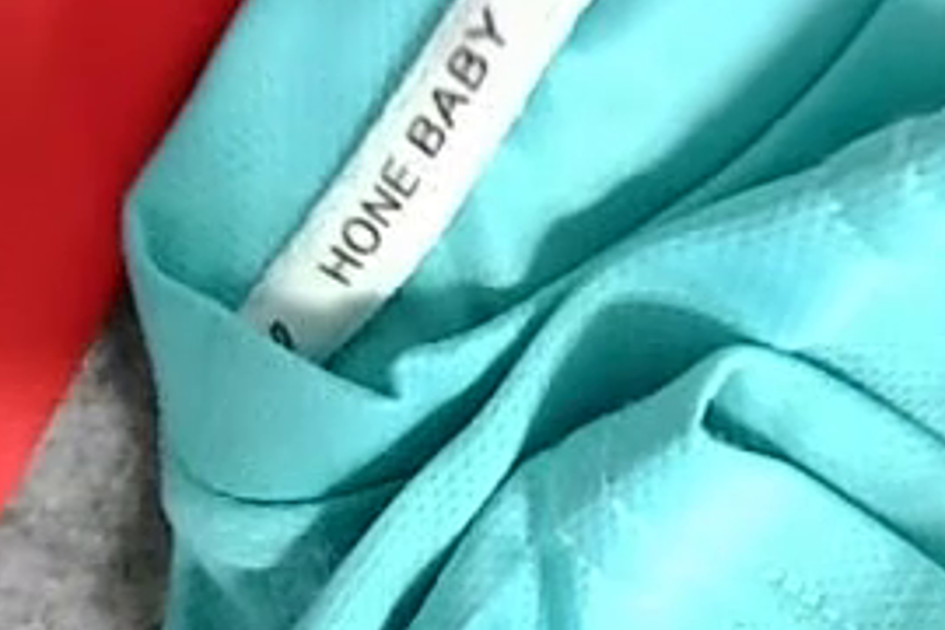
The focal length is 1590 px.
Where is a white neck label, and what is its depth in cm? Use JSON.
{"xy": [428, 148], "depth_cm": 14.4}
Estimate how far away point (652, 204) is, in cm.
15.5
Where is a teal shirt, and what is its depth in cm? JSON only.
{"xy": [932, 463], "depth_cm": 16.1}
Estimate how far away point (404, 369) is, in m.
0.152
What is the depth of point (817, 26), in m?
0.148
